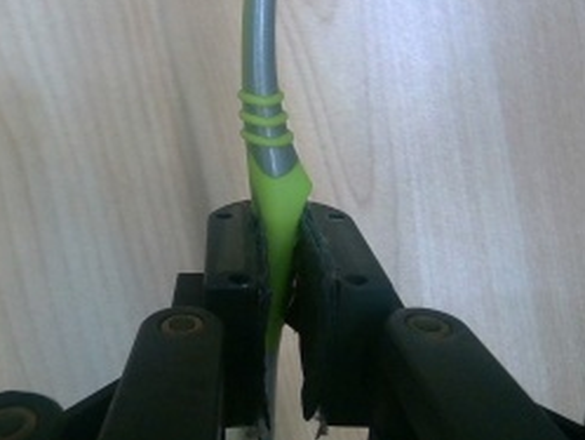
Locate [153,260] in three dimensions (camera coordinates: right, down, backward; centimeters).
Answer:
(-4.7, 1.3, -16.8)

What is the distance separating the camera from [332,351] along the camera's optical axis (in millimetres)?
81

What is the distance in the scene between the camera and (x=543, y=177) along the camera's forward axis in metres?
0.17

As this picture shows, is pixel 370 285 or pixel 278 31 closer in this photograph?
pixel 370 285

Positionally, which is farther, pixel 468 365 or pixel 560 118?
pixel 560 118

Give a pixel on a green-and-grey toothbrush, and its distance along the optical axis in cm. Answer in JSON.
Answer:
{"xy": [264, 149], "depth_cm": 9.7}

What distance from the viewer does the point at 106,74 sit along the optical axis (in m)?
0.16

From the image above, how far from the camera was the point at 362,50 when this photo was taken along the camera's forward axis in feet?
0.55

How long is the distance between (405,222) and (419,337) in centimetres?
10.2

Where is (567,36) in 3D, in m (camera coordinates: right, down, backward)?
(0.084, -0.056, -0.170)

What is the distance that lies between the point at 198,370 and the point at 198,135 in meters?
0.11

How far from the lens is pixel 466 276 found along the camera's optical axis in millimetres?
173

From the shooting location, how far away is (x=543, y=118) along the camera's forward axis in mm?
171

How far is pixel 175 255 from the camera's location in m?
0.17

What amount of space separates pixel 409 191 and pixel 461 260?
0.091 ft

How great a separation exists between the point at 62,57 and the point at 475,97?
0.13m

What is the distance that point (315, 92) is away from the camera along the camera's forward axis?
0.17 m
